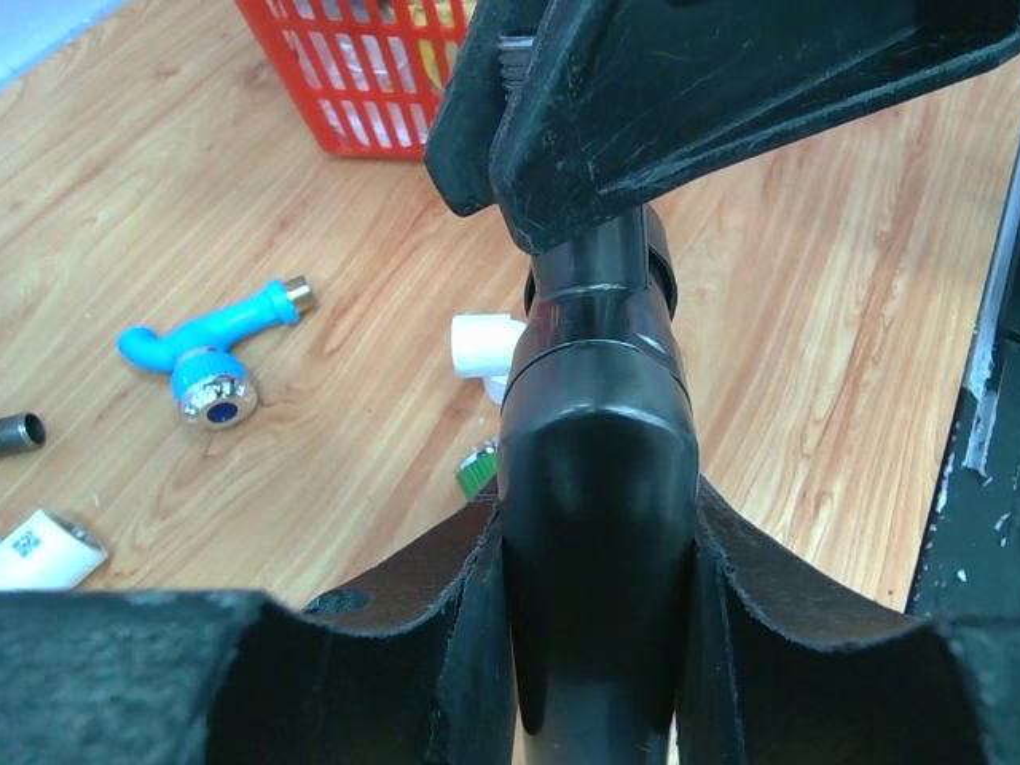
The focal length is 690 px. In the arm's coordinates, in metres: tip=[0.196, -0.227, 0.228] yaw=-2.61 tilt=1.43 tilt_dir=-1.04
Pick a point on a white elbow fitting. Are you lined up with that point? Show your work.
White elbow fitting: at (45, 557)
Going straight down, the gripper lands at: (598, 469)
Offset right in the picture ≈ -0.253 m
Offset up in the picture ≈ 0.031 m (measured in the arm's xy plane; from this camera angle, the point appears below the landing spot)
Picture right, in the arm's axes = (cos(yaw), sin(yaw)) = (cos(-2.61), sin(-2.61)) = (-0.862, -0.507)
Picture up, in the arm's axes = (-sin(yaw), cos(yaw)) = (0.507, -0.862)
Move = offset right · picture right + offset up · picture up = -0.253 · (-0.862, -0.507) + 0.031 · (0.507, -0.862) = (0.234, 0.102) m
Goal = tip + move = (0.196, -0.227) + (0.234, 0.102) = (0.430, -0.125) m
Distance to move = √(0.234² + 0.102²) = 0.255 m
Lined up (within 0.02 m)? 0.255 ≥ 0.02, so no
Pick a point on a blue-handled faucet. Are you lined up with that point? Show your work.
Blue-handled faucet: at (192, 354)
Going straight down, the gripper lands at: (598, 469)
Offset right in the picture ≈ -0.219 m
Offset up in the picture ≈ 0.143 m
Picture right, in the arm's axes = (cos(yaw), sin(yaw)) = (cos(-2.61), sin(-2.61)) = (-0.862, -0.507)
Picture up, in the arm's axes = (-sin(yaw), cos(yaw)) = (0.507, -0.862)
Move = offset right · picture right + offset up · picture up = -0.219 · (-0.862, -0.507) + 0.143 · (0.507, -0.862) = (0.261, -0.012) m
Goal = tip + move = (0.196, -0.227) + (0.261, -0.012) = (0.457, -0.239) m
Distance to move = √(0.261² + (-0.012)²) = 0.261 m
Lined up (within 0.02 m)? 0.261 ≥ 0.02, so no
